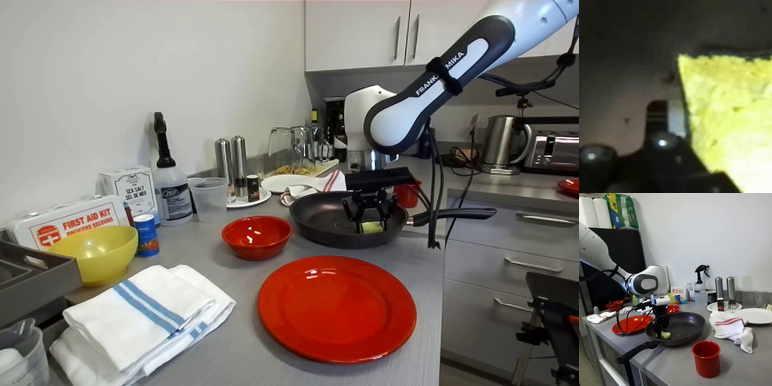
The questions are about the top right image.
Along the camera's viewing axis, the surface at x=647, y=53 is 0.170 m out.
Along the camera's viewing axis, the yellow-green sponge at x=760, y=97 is 0.149 m out.
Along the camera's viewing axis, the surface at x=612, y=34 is 0.161 m out.
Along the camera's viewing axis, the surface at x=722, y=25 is 0.163 m out.
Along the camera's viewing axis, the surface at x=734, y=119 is 0.150 m out.
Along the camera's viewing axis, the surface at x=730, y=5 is 0.160 m out.
